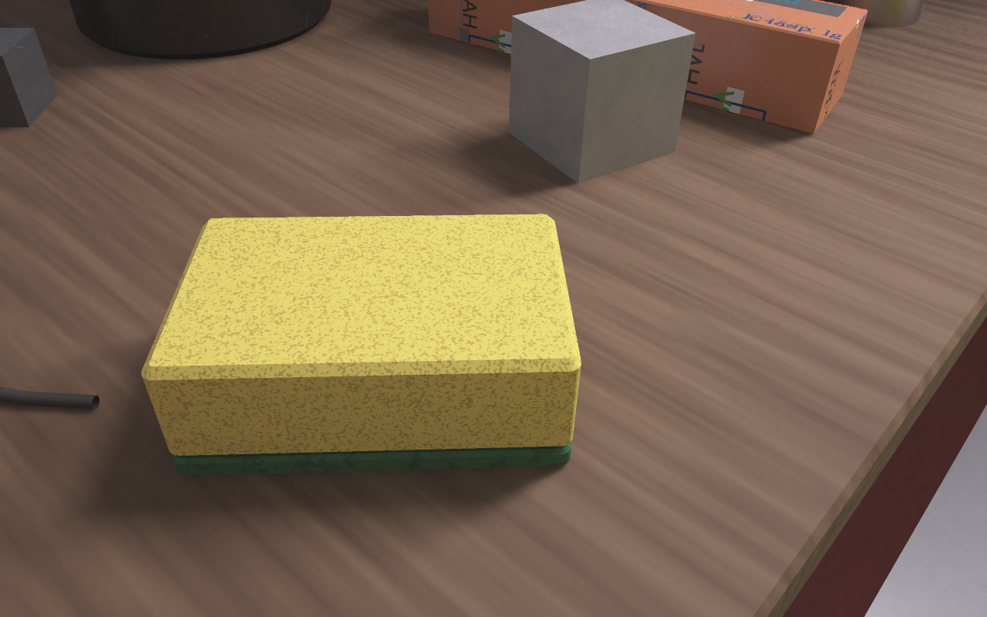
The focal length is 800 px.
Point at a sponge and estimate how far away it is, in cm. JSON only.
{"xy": [368, 346], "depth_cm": 17.2}
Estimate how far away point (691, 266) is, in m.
0.253
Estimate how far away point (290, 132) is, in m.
0.319
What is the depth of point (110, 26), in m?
0.366
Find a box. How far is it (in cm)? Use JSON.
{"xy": [730, 51], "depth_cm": 32.3}
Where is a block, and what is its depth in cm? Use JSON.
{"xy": [597, 85], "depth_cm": 27.0}
